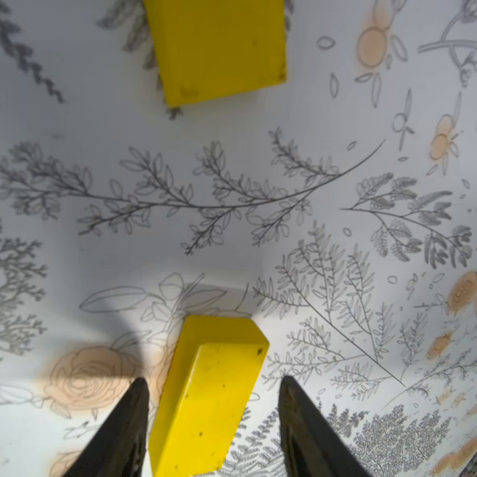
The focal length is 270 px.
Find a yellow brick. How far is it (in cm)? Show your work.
Position in the image: (208, 396)
Opposite edges: (164, 385), (244, 411)
Size in the image = sqrt((244 - 164)**2 + (411 - 385)**2) = 84 px
Real size ~ 3.1 cm
Depth = focal length * real size / size in the image = 270 * 3.1 / 84 = 10.0 cm
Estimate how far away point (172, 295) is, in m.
0.09
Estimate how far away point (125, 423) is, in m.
0.08
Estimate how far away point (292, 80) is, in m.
0.08
